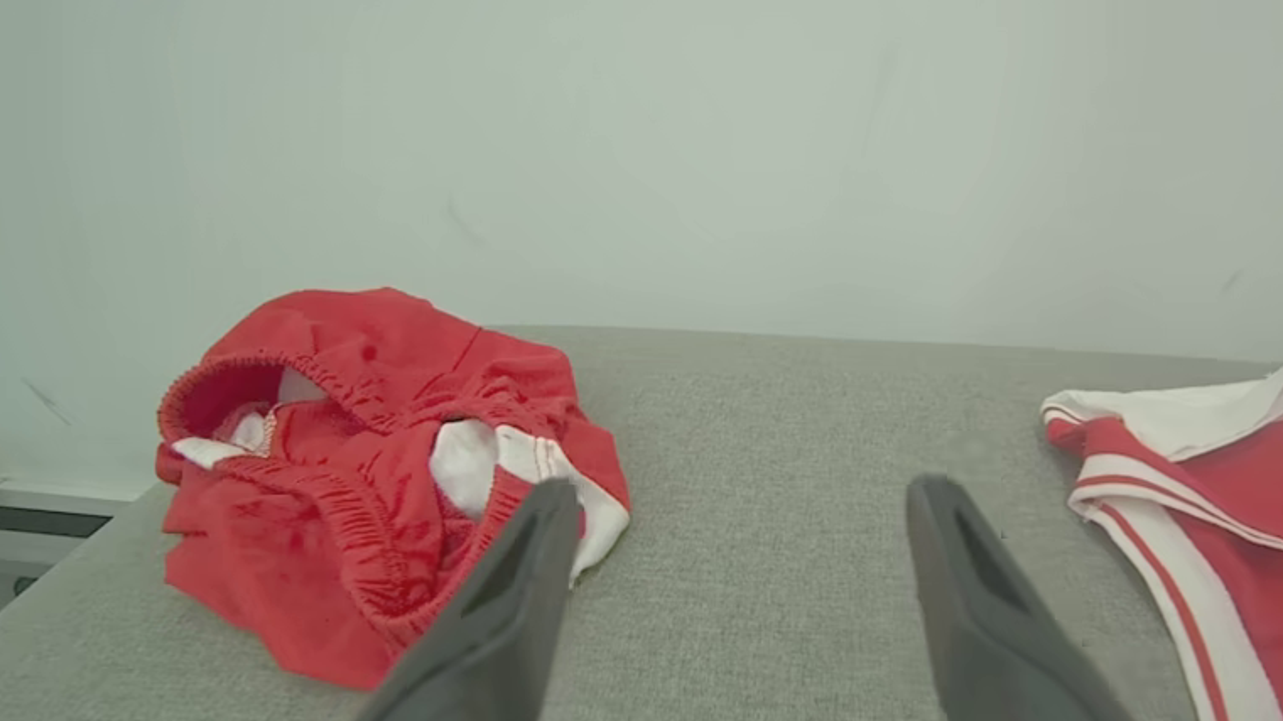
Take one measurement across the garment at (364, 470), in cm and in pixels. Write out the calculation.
Actual size ≈ 16.9 cm
Opposite edges: (168, 577), (566, 361)
Apparent size = sqrt((566 - 168)^2 + (577 - 361)^2) = 453 px
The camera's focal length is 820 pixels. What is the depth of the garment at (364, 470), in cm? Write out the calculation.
Distance = focal length * actual size / apparent size = 820 * 16.9 / 453 = 30.6 cm
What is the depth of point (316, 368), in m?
0.315
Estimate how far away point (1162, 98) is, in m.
0.534
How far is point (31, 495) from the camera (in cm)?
80.5
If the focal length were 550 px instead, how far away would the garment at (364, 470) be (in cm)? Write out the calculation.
Distance = focal length * actual size / apparent size = 550 * 16.9 / 453 = 20.5 cm
